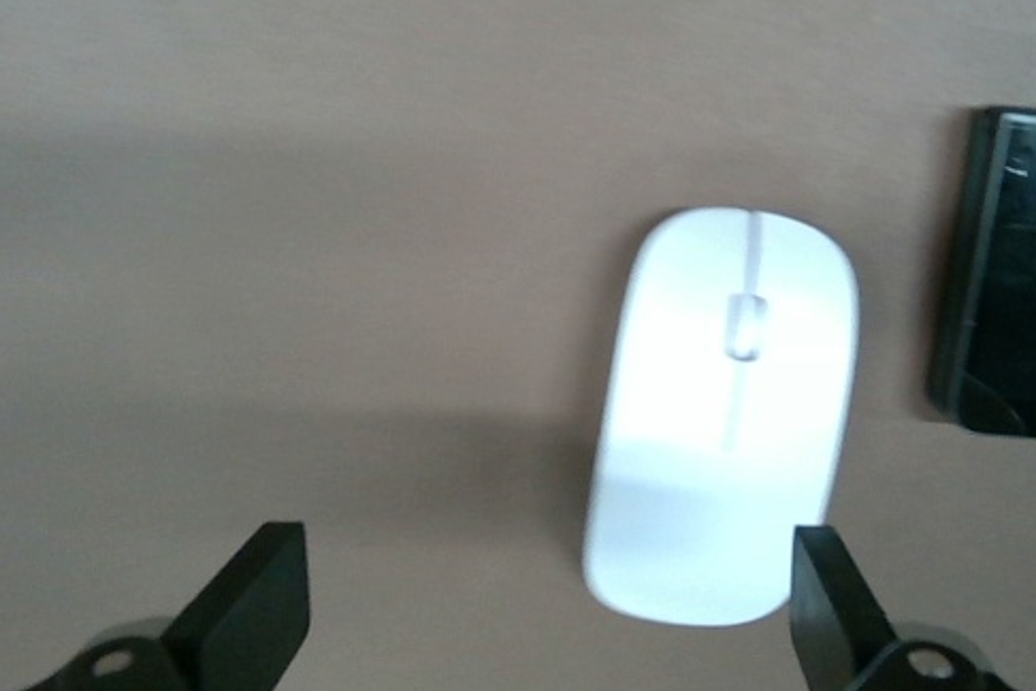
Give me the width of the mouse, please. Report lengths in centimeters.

5.6 centimeters

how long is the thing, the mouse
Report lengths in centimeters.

10.5 centimeters

